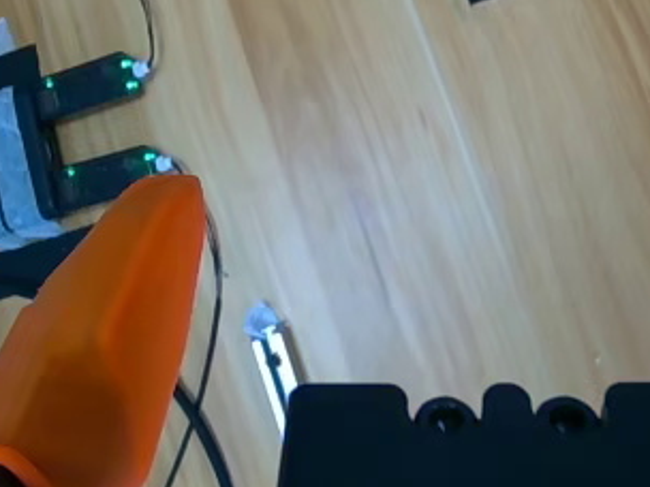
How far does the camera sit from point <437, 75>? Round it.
around 42 centimetres
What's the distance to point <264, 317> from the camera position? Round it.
around 43 centimetres
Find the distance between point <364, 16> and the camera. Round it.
around 43 centimetres
